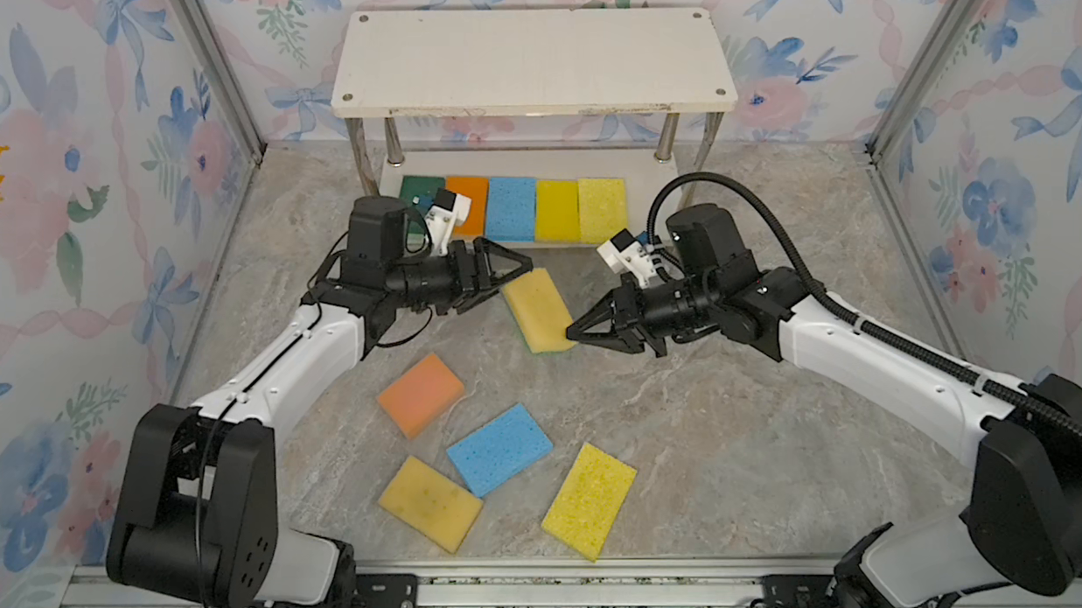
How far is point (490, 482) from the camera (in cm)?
82.5
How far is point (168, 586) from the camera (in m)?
0.43
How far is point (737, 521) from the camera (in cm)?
82.2
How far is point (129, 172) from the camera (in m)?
0.88
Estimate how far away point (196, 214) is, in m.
1.08
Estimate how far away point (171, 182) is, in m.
0.99
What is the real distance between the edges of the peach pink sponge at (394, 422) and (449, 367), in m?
0.10
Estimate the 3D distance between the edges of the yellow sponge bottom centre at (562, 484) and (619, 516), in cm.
7.9
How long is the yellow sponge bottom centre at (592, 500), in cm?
11.4
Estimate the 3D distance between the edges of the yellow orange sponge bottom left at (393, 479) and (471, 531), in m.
0.12
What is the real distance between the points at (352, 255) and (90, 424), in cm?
43.5
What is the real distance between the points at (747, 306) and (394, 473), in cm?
50.9
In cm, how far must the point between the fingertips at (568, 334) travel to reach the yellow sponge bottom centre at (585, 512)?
23.5
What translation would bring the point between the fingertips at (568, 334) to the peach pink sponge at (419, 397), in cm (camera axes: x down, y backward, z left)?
11.3, -13.9, 20.0
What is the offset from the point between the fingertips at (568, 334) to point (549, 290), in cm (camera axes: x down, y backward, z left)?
-4.7, -3.6, 2.2
